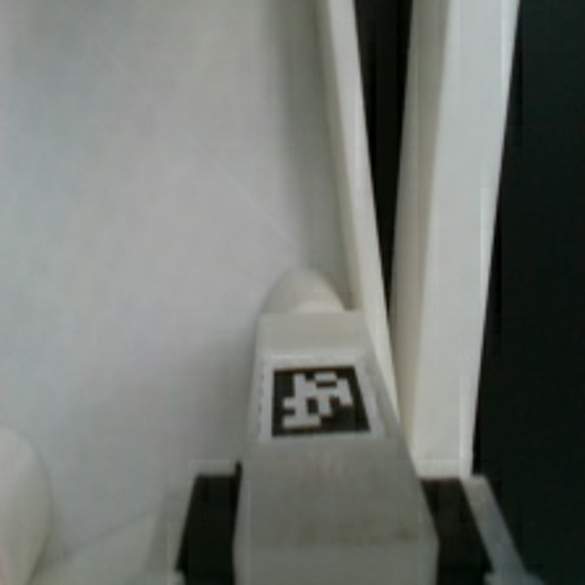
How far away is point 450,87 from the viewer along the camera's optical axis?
4.67 inches

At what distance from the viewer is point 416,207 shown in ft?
0.421

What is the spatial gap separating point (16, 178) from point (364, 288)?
0.383 feet

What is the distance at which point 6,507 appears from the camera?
5.57 inches

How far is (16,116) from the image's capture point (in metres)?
0.135

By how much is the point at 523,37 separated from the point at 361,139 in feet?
0.231

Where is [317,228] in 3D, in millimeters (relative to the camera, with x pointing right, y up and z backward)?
(7, 12, -149)

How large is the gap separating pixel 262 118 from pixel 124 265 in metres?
0.056

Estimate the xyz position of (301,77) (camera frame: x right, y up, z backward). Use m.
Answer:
(0.002, 0.040, -0.140)

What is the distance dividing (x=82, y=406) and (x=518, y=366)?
6.57 inches

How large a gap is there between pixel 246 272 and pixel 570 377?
0.132 metres

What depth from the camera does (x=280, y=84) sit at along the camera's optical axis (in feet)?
0.459

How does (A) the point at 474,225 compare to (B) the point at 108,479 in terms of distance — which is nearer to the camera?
(A) the point at 474,225

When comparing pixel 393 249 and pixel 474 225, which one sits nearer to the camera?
pixel 474 225

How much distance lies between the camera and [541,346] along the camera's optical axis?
6.45 inches

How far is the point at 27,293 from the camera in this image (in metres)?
0.144

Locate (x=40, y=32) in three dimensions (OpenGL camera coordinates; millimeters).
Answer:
(-82, 46, -132)

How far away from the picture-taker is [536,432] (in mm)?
169

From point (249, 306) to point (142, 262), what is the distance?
38 mm

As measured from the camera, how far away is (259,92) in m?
0.140

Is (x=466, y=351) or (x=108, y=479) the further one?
(x=108, y=479)
